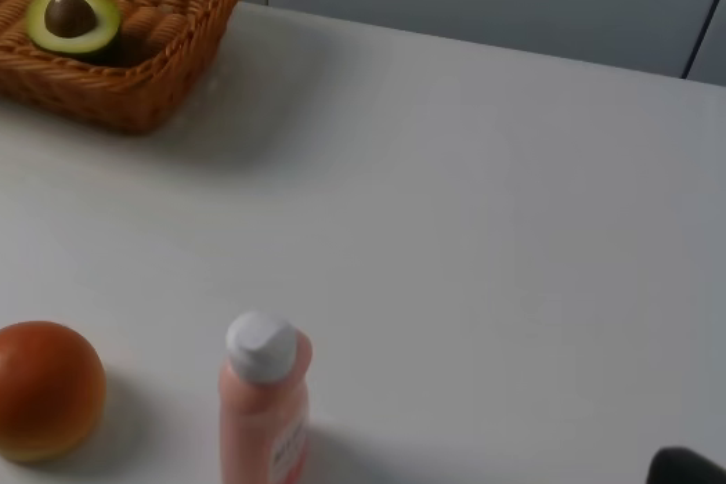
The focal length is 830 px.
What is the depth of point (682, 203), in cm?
52.9
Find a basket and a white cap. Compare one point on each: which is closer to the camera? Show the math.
Basket: at (161, 82), depth ≈ 52.2 cm
White cap: at (260, 346), depth ≈ 31.0 cm
Depths: 31.0 < 52.2
Closer: white cap
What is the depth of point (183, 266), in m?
0.49
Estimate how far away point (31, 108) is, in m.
0.58
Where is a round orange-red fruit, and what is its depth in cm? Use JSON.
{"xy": [32, 389], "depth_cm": 37.2}
